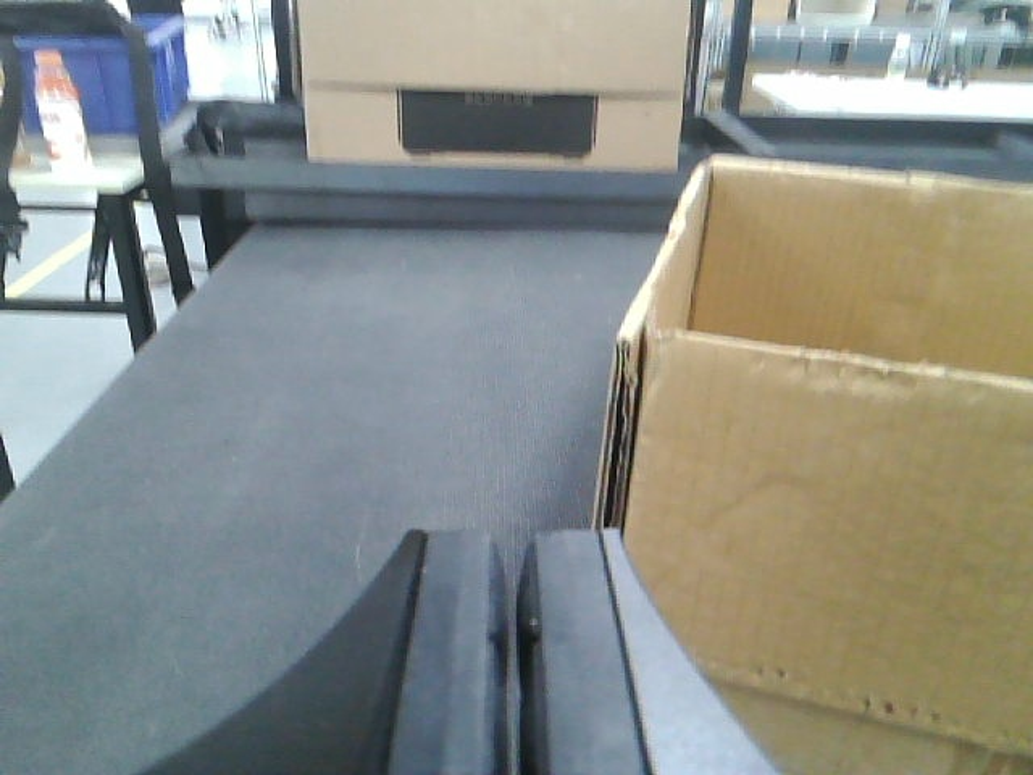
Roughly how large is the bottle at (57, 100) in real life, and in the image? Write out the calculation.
Actual size ≈ 21.4 cm
Opposite edges: (48, 50), (70, 167)
Apparent size = sqrt((70 - 48)^2 + (167 - 50)^2) = 119 px
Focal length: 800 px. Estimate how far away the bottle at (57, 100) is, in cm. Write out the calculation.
Depth = focal length * actual size / apparent size = 800 * 21.4 / 119 = 143.9 cm
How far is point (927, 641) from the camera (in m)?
0.29
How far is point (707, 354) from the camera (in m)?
0.27
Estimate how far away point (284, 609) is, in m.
0.44
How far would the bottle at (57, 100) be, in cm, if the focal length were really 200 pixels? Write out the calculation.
Depth = focal length * actual size / apparent size = 200 * 21.4 / 119 = 36.0 cm
